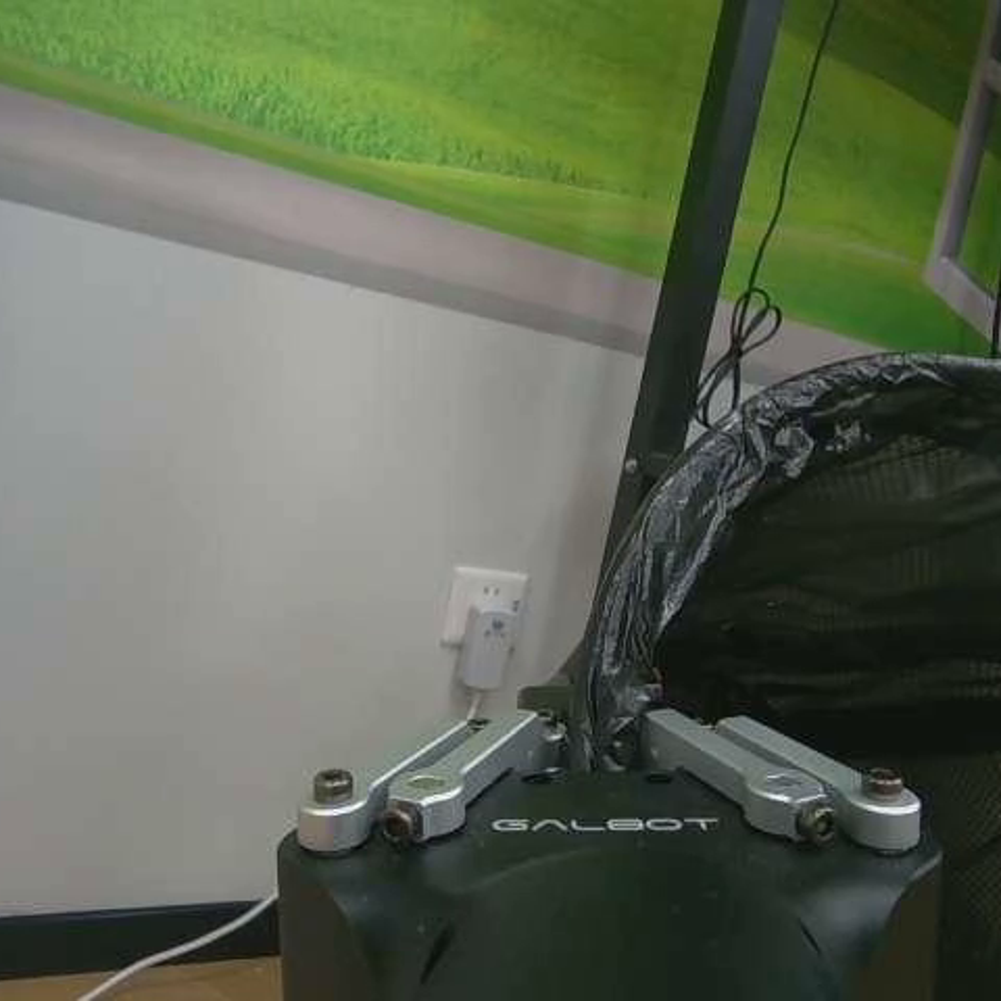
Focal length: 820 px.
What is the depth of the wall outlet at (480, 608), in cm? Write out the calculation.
Actual span ≈ 8.0 cm
Opposite edges: (447, 605), (519, 613)
Span in pixels = √((519 - 447)² + (613 - 605)²) = 72 px
Depth = focal length × actual span / span in pixels = 820 × 8.0 / 72 = 91.1 cm
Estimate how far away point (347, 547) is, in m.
0.81
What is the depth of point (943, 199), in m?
1.04
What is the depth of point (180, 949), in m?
0.78
